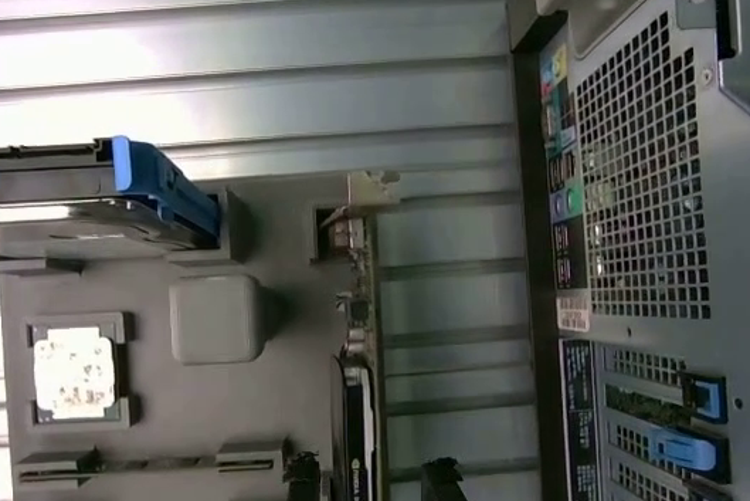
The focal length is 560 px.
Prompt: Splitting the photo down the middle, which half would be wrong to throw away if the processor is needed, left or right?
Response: left

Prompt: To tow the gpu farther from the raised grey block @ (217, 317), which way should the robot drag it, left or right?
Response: right

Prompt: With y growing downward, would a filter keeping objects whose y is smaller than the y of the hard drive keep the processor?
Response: no

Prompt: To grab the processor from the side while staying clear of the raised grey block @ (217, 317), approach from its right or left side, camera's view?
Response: left

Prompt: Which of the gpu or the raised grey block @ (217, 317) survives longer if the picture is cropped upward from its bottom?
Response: the raised grey block

